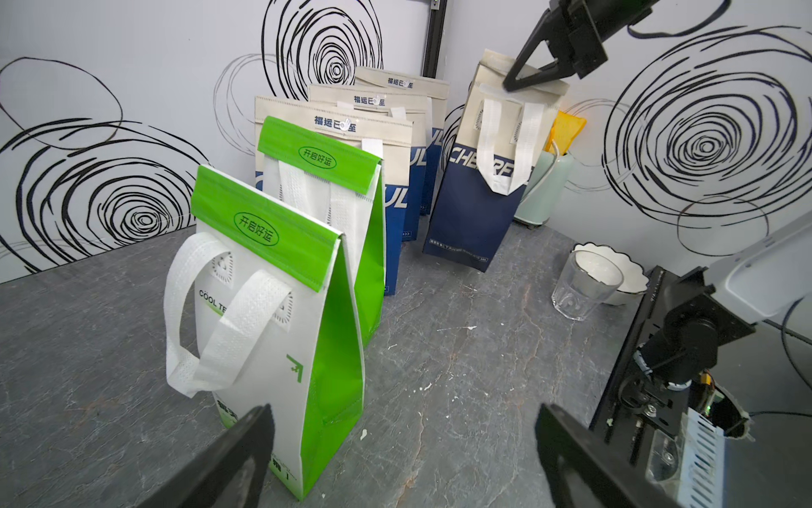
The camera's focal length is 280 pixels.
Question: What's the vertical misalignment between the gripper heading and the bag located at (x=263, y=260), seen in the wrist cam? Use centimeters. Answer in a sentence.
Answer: In the wrist view, the vertical jog that puts the tool tip in line with the bag located at (x=263, y=260) is 0.9cm up.

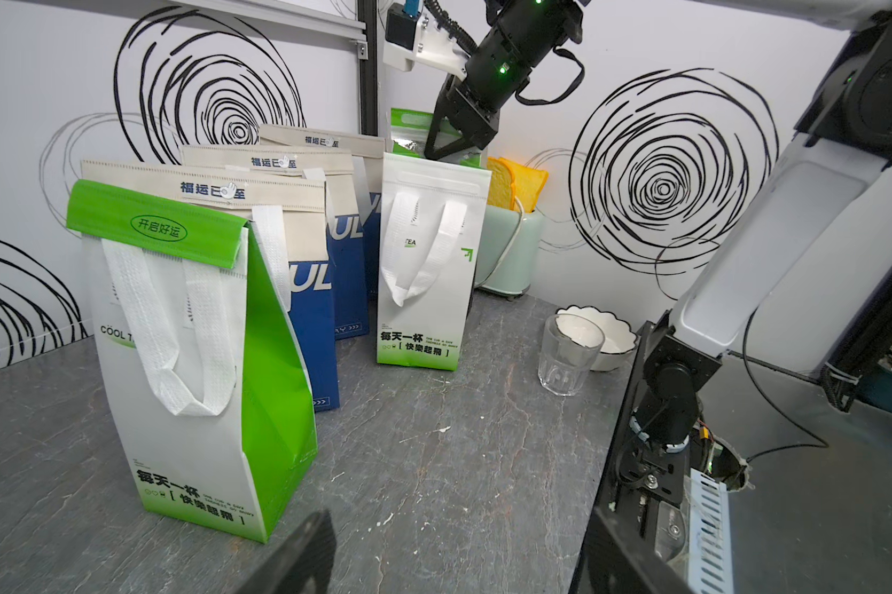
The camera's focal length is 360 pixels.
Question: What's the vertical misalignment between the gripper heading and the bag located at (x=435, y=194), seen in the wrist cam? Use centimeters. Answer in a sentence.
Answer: In the wrist view, the vertical jog that puts the tool tip in line with the bag located at (x=435, y=194) is 2.4cm up.

